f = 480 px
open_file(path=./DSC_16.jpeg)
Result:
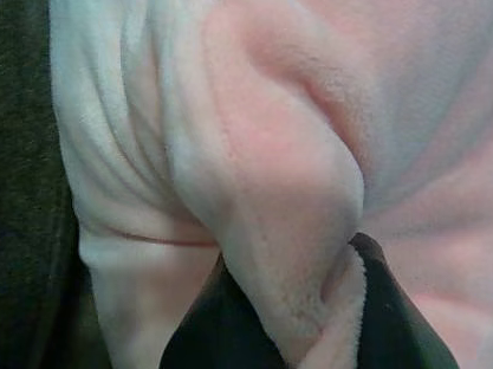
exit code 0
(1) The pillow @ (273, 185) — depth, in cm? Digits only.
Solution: 6.2
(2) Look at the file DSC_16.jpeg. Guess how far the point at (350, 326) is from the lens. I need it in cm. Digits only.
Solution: 6.0
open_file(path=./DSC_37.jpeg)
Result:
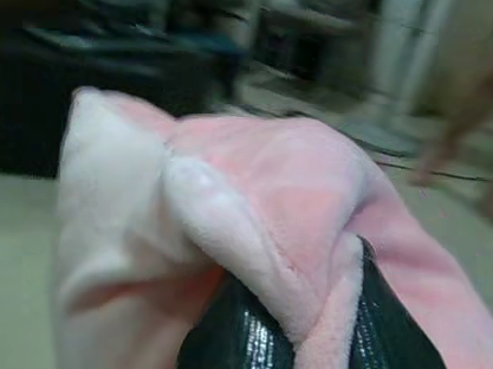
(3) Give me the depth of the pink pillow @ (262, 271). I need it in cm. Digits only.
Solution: 6.5
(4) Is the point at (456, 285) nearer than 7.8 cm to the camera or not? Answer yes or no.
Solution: no
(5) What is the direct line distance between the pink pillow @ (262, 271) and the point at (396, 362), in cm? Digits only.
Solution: 2.1
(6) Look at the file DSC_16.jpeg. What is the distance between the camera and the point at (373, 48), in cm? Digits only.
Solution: 8.0
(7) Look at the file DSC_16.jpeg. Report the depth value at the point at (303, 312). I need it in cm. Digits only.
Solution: 6.1
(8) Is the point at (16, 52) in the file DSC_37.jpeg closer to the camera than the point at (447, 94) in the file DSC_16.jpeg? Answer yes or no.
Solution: no
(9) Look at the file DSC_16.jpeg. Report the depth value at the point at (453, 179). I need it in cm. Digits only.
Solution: 11.8
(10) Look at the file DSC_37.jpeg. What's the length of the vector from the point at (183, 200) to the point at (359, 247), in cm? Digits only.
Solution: 2.9
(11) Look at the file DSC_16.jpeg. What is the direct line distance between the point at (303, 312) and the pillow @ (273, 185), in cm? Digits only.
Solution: 1.7
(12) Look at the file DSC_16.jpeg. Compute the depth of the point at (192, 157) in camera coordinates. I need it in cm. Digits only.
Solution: 6.6
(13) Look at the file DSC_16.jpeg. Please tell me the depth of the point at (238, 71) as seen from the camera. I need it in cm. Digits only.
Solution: 6.8
